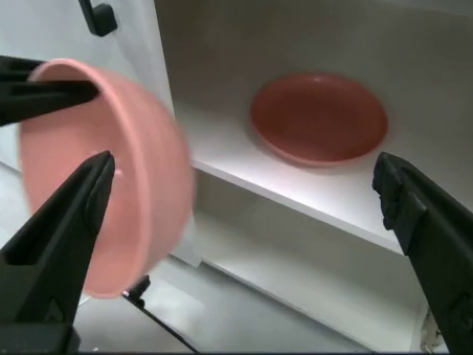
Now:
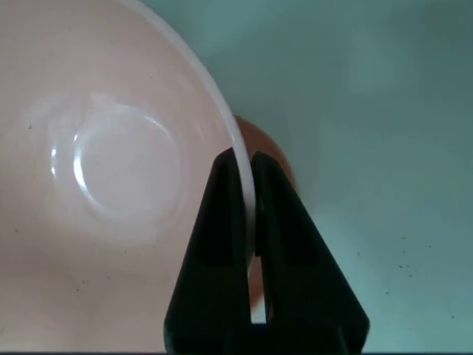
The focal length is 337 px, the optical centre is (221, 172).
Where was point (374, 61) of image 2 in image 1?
[441, 88]
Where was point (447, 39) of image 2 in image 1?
out of view
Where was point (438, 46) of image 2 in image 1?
out of view
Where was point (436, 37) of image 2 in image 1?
out of view
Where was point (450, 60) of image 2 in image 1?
out of view
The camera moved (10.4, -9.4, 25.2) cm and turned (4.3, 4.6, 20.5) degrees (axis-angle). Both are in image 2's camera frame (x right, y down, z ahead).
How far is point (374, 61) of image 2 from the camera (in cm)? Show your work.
Match in image 1: (441, 88)
Lens distortion: small
With the camera's turn undone = (441, 88) rotated by (-4.3, -4.6, -20.5) degrees = (365, 55)
Disparity in x = 365 - 374 = -9 px, too small to triangulate
Estimated depth ≈ 22.6 cm
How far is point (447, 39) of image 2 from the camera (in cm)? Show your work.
Match in image 1: out of view, so can't triangulate
Estimated depth ≈ 22.0 cm
